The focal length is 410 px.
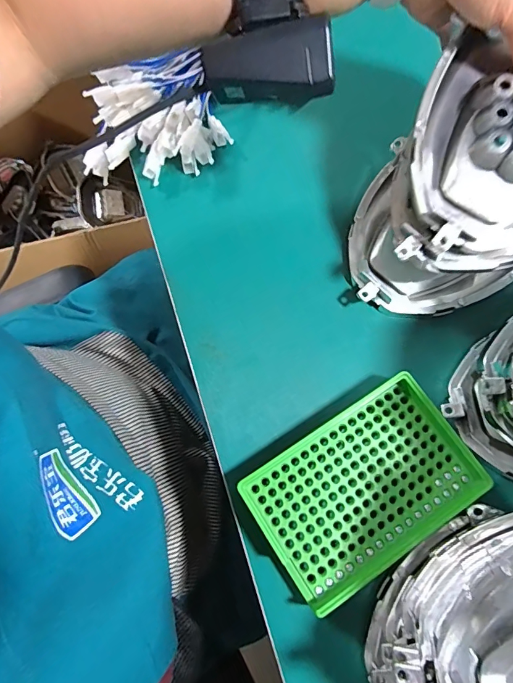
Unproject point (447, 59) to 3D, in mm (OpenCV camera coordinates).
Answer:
(117, -170, 255)

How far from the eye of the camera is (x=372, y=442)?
0.885ft

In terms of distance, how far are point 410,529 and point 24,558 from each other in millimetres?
231

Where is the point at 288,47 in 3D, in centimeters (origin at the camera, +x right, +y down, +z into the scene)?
(1.7, -15.1, 21.7)

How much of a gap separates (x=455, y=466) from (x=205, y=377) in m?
0.18

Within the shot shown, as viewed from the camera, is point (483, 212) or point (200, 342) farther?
point (200, 342)

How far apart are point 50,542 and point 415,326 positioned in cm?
29.2

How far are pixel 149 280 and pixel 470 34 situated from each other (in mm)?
393

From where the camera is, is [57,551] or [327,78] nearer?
[327,78]

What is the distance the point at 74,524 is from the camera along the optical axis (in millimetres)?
264

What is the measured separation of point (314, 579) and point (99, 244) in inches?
21.68

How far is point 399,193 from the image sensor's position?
0.28m

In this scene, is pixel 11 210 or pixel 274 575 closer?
pixel 274 575

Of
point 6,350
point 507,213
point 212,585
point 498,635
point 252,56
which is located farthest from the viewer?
point 212,585

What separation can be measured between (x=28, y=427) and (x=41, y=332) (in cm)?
21.3

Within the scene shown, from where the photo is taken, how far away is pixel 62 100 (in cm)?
91.8

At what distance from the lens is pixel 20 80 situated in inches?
8.80

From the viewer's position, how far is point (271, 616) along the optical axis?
25.1cm

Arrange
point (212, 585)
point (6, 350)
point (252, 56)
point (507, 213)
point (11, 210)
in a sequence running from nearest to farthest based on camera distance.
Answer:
point (252, 56), point (507, 213), point (6, 350), point (212, 585), point (11, 210)

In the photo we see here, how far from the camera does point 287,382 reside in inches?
11.88

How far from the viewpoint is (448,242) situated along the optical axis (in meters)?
0.24

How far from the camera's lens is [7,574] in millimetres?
213

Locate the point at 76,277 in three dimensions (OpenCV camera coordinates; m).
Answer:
(-0.243, -0.083, 0.553)
